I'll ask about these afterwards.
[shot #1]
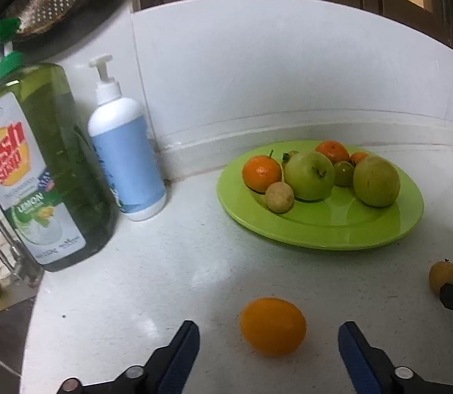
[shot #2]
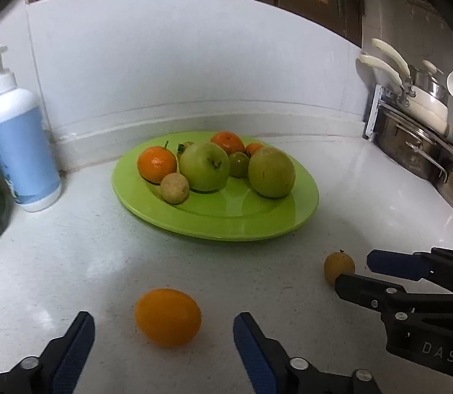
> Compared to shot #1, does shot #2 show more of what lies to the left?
no
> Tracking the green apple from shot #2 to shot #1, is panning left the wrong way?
yes
